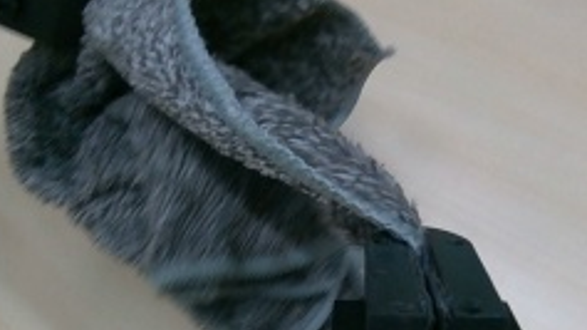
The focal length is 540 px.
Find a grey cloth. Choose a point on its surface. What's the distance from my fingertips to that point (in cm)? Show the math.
Where the fingertips would meet: at (410, 266), depth ≈ 11.2 cm
Grey cloth: at (120, 142), depth ≈ 17.8 cm
Ahead = object depth - fingertip depth = 17.8 - 11.2 = 6.6 cm
Right of the fingertips ≈ -9.1 cm
Down from the fingertips ≈ -3.7 cm
Distance = √(ahead² + right² + down²) = √(6.6² + (-9.1)² + (-3.7)²) = 11.8 cm
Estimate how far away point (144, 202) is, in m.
0.17
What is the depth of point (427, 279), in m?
0.09
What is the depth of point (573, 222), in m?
0.25
